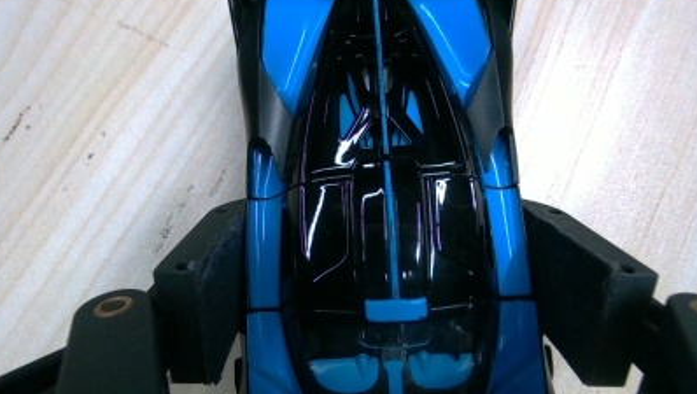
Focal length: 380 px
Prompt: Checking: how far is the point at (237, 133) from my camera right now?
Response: The point at (237, 133) sits about 11.6 cm away.

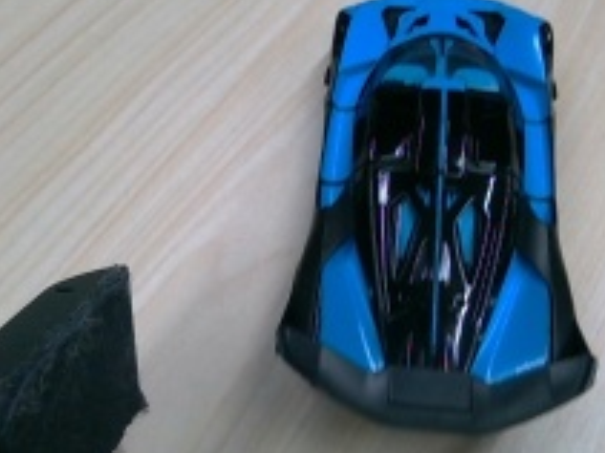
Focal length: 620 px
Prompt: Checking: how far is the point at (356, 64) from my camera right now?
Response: The point at (356, 64) sits about 18.5 cm away.

